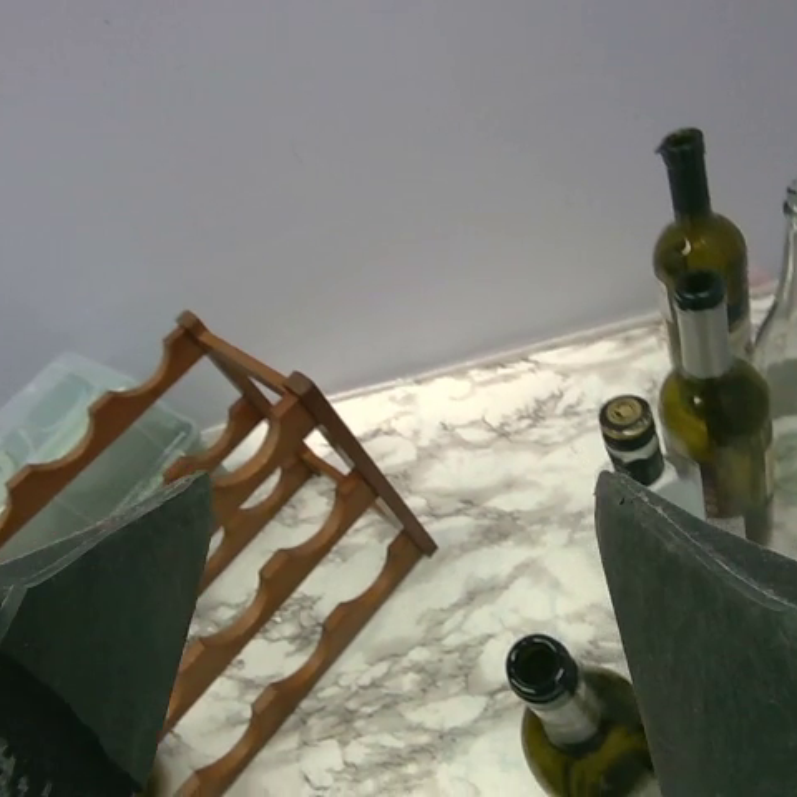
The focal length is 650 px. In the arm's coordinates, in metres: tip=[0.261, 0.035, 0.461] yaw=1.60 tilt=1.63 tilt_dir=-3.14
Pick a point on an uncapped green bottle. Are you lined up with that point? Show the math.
Uncapped green bottle: at (563, 706)
Spot straight below the gripper: (604, 767)
Gap right in the image ≈ -0.002 m
Gap up in the image ≈ 0.007 m
Image right, in the arm's axes = (cos(yaw), sin(yaw)) = (cos(1.60), sin(1.60)) = (-0.029, 1.000)
Image up, in the arm's axes = (-sin(yaw), cos(yaw)) = (-1.000, -0.029)
Move = gap right × image right + gap up × image up = -0.002 × (-0.029, 1.000) + 0.007 × (-1.000, -0.029) = (-0.007, -0.002) m
Target = tip + move = (0.261, 0.035) + (-0.007, -0.002) = (0.254, 0.033) m
Length of the move = √((-0.007)² + (-0.002)²) = 0.007 m
Lined up (within 0.02 m)? 0.007 < 0.02, so yes
